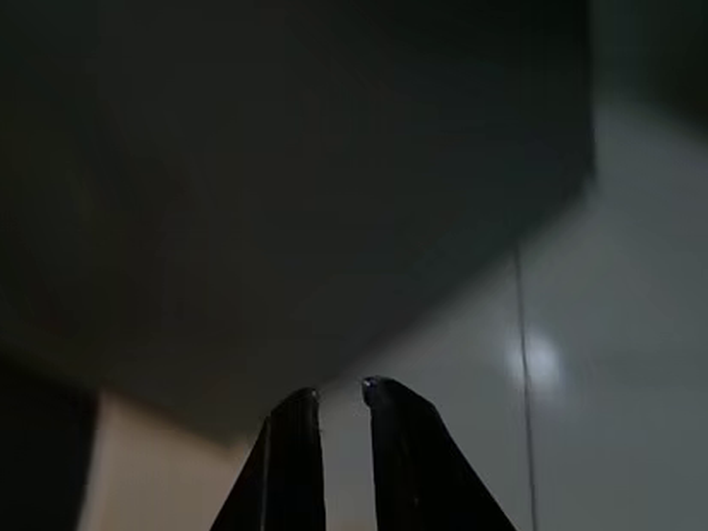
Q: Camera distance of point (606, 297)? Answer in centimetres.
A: 87.1 centimetres
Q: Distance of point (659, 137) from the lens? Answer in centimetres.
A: 94.1 centimetres
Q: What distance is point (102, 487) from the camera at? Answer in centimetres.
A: 96.8 centimetres
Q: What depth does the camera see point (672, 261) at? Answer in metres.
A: 0.873 metres
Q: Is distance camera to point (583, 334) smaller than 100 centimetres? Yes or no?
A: Yes
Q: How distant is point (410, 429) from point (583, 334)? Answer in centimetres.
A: 81.9 centimetres
